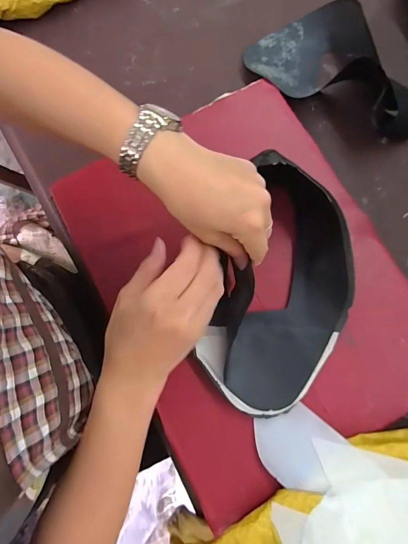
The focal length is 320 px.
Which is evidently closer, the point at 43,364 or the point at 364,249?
the point at 43,364

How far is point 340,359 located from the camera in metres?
0.342

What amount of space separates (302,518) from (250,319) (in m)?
0.181

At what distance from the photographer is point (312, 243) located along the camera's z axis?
34.5 centimetres

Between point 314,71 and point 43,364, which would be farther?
point 314,71

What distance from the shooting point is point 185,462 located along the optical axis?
0.326 m

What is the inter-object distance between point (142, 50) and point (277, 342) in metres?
0.401

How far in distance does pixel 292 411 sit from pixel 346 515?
0.090 meters

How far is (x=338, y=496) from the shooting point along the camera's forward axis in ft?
0.976

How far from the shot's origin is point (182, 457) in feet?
1.071

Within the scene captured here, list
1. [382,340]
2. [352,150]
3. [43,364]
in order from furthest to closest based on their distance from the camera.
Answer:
[352,150], [382,340], [43,364]

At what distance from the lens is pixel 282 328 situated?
1.116ft

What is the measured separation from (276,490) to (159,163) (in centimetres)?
31.6

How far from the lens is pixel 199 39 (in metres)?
0.410

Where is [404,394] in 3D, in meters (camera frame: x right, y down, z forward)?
(0.204, 0.123, 0.334)

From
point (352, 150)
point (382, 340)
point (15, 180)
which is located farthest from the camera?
point (15, 180)

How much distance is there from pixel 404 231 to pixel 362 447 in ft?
0.791

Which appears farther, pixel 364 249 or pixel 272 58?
pixel 272 58

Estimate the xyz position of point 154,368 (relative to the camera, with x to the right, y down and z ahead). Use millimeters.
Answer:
(-39, 76, 256)

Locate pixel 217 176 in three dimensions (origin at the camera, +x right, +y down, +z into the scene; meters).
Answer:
(0.011, -0.074, 0.242)

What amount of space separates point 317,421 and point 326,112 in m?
0.362

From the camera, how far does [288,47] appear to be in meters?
0.413

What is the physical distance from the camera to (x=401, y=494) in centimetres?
28.9
